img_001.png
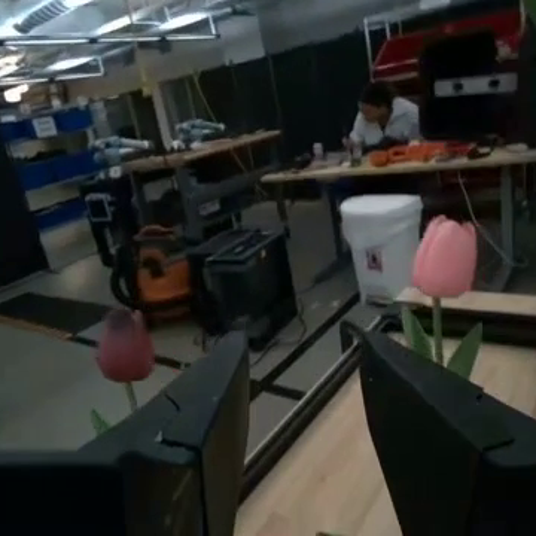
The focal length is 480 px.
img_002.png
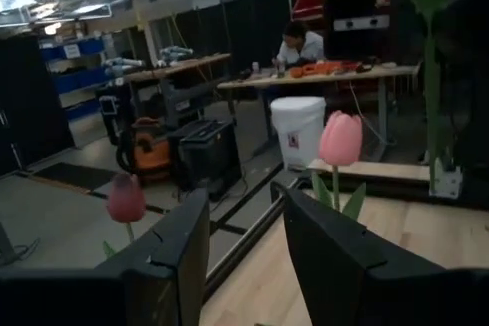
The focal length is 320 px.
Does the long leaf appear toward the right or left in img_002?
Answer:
Right.
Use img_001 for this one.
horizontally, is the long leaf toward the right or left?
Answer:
Right.
